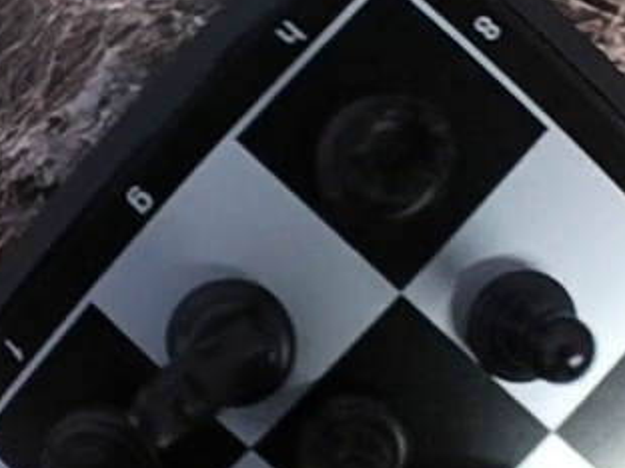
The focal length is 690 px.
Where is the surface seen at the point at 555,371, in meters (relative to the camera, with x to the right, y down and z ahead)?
(0.030, 0.017, 0.082)

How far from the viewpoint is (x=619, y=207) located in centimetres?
9.3

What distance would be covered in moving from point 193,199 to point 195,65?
19 millimetres

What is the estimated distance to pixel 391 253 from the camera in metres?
0.095

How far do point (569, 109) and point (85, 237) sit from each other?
0.238 ft

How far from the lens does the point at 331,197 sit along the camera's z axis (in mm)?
91

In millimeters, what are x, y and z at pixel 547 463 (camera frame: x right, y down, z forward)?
(35, 35, 95)

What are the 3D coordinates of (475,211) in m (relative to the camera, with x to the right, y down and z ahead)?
(0.023, -0.003, 0.094)

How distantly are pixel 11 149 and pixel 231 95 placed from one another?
0.046 m

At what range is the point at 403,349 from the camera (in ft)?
0.312

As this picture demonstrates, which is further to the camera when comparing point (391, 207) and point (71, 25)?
point (71, 25)

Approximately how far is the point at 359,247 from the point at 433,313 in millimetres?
14

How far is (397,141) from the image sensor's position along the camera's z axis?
8.8cm

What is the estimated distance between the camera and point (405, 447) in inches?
3.60

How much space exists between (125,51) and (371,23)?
44 mm

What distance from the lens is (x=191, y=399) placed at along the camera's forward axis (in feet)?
0.220

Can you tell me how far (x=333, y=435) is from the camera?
3.55 inches

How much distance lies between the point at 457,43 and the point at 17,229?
0.263 feet

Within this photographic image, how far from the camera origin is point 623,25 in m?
0.108
